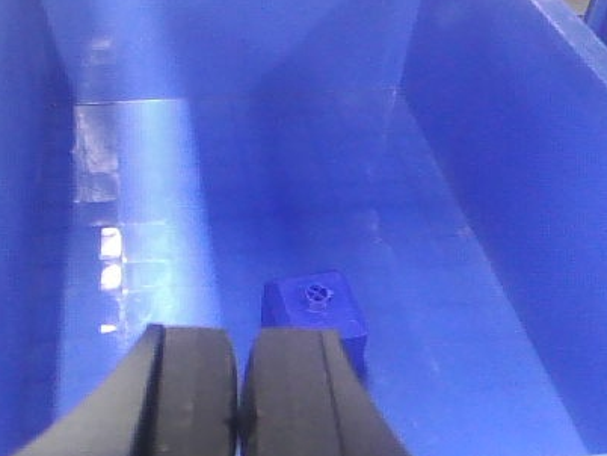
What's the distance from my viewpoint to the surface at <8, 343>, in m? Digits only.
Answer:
0.376
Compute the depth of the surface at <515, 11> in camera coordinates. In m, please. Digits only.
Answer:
0.477
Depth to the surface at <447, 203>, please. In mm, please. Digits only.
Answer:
564
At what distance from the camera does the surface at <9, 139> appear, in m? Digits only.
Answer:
0.419
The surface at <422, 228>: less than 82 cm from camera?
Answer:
Yep
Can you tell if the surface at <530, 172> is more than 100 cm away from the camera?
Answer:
Nope
